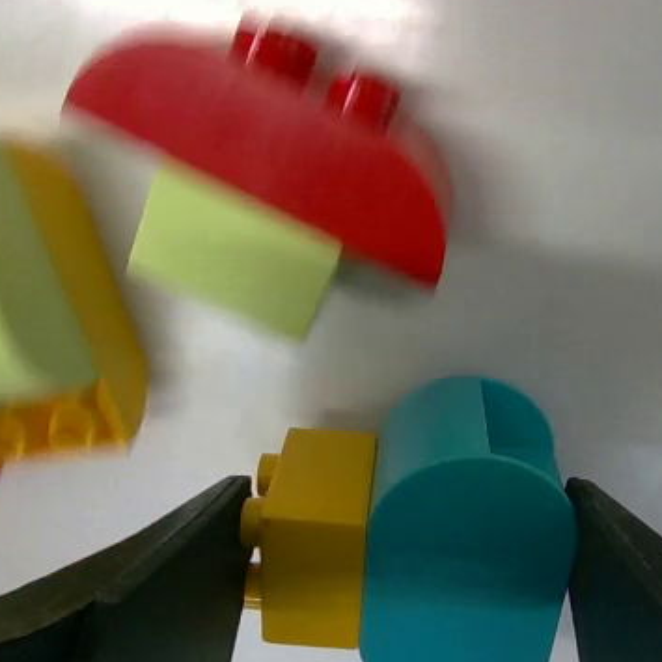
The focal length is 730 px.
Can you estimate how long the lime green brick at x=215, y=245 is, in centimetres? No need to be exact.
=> I'd guess 3 centimeters.
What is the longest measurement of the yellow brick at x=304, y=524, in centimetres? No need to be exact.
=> close to 4 centimeters
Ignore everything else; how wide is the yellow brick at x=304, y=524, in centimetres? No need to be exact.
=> Best guess: 2 centimeters.
